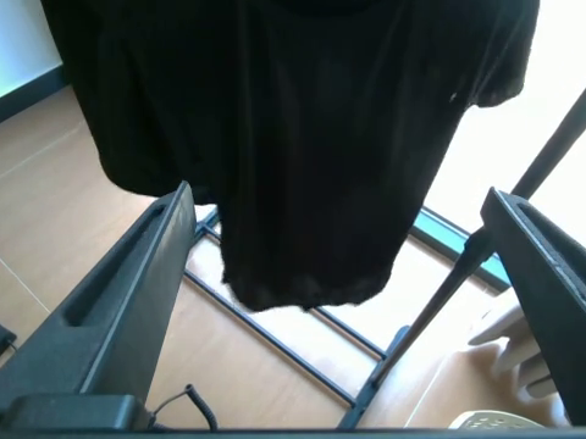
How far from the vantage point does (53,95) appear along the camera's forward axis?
5.652ft

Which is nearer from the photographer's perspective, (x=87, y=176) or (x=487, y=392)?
(x=487, y=392)

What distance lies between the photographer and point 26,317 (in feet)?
3.989

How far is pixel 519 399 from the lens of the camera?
1090mm

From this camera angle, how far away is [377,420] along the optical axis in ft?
3.496

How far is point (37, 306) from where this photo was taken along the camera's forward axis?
4.046 ft

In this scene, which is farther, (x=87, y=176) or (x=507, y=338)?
(x=87, y=176)

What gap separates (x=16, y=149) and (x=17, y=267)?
538mm

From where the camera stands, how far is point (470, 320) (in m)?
1.210

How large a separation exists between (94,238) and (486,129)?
4.197ft

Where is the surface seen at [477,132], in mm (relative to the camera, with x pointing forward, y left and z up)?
(1083, -524, 246)

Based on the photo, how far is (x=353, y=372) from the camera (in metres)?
1.114

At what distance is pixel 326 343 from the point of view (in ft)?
3.799

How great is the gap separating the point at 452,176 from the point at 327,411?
830 millimetres

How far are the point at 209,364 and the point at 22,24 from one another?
4.911 ft

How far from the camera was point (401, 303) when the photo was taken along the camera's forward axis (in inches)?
47.53

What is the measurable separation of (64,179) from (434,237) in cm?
134.8

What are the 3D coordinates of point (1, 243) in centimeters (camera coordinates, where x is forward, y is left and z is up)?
(135.2, 97.4, -8.0)

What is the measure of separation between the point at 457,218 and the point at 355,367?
1.997 ft

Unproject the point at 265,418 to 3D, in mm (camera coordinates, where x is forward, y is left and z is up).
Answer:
(1055, 71, -536)

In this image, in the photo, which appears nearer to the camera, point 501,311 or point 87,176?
point 501,311
